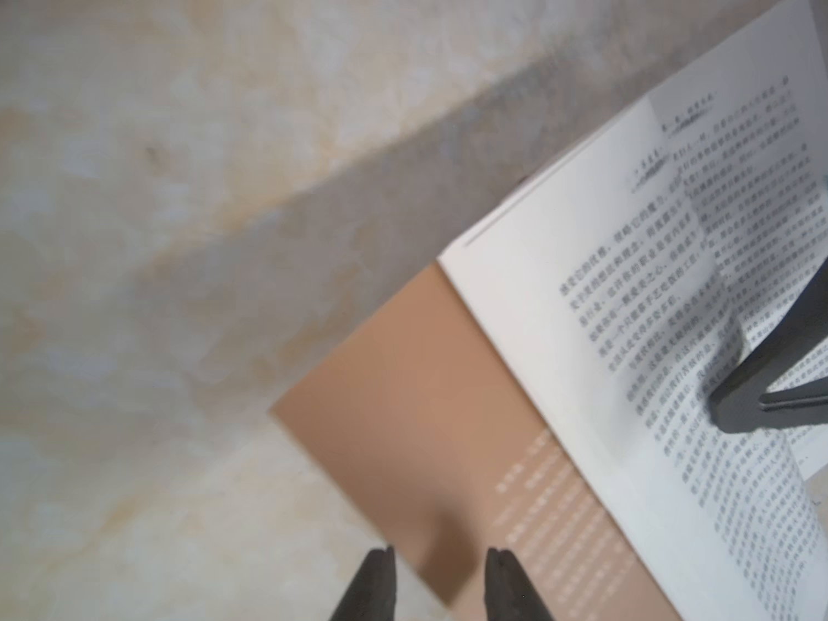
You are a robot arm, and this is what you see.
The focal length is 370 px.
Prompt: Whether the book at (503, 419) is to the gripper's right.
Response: Yes.

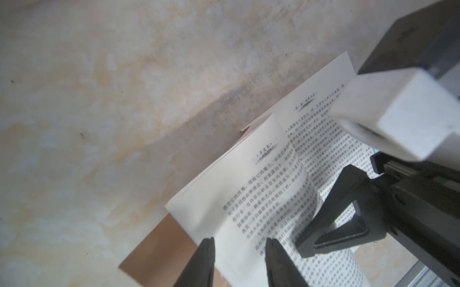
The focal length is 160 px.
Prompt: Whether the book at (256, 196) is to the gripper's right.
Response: Yes.

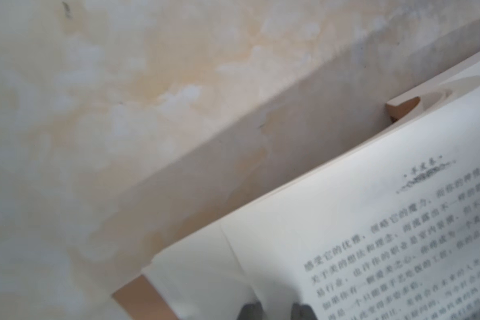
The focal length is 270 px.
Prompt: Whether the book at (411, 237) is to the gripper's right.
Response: Yes.

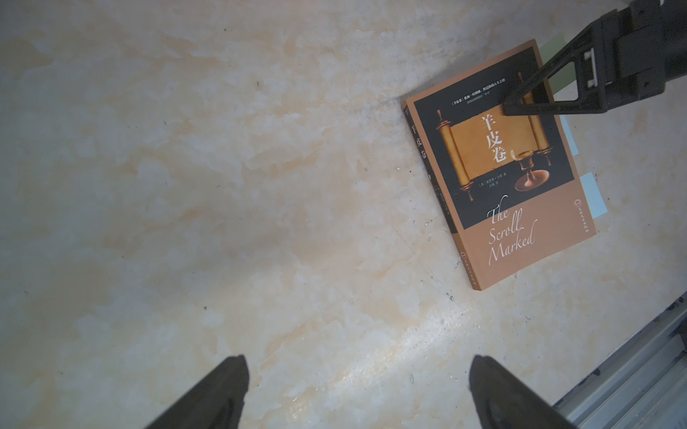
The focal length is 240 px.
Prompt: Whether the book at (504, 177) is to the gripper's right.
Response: Yes.

